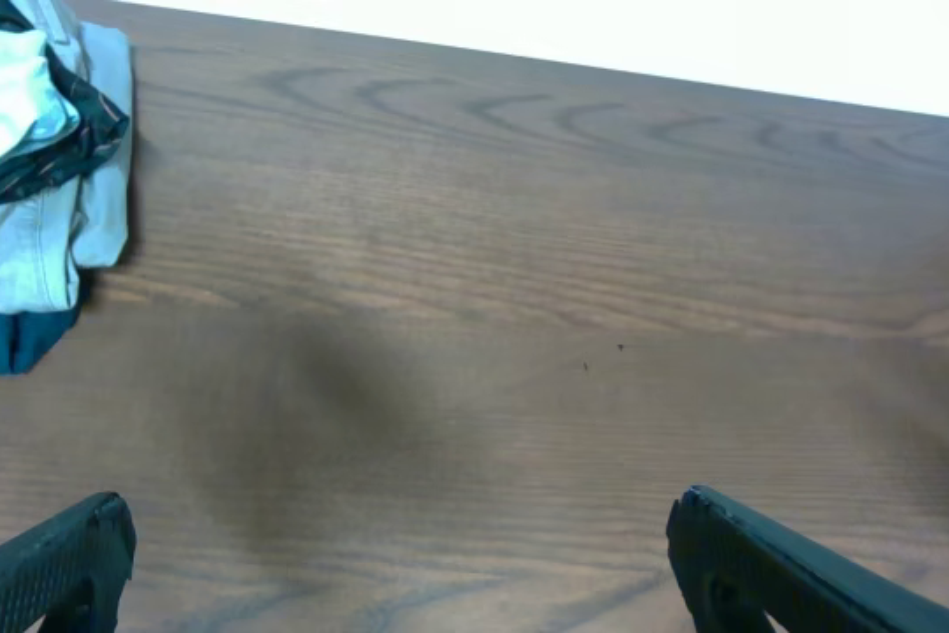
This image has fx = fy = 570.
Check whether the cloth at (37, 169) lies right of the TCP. No.
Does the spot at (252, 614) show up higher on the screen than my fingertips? No.
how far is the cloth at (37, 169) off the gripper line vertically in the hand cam Up: 0.2 centimeters.
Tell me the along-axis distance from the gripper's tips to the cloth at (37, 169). Roughly 27.5 centimeters.
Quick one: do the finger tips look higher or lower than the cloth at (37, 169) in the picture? Lower.
